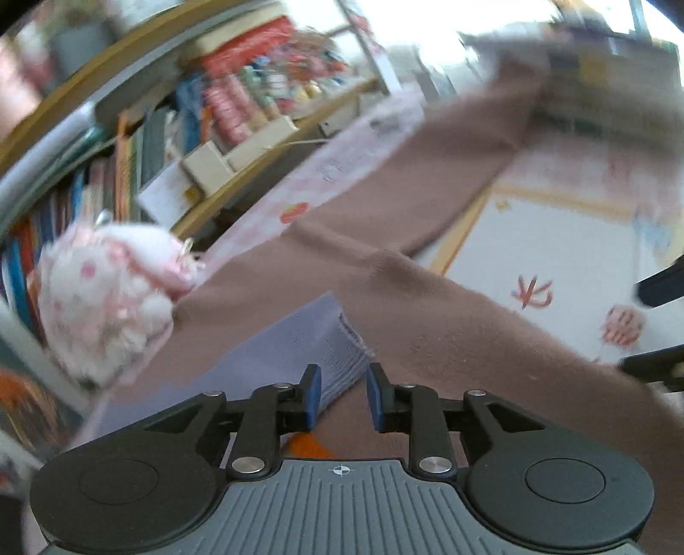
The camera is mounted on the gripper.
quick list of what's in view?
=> Brown and lavender fabric, a plush toy, books on a shelf, a white board or sheet with red markings, a patterned covering and the gripper.
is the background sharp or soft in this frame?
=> Soft, blurry towards the back
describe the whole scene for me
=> A black and grey gripper reaches in from the bottom over a brown garment with a lavender section, spread across a surface with a pink-and-white patterned covering. A cluttered shelf of books and other items is on the left, with a fluffy plush toy in front of it. The view is tilted, and the far end is bright.
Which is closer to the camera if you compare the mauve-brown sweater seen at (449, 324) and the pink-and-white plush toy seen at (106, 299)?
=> the mauve-brown sweater
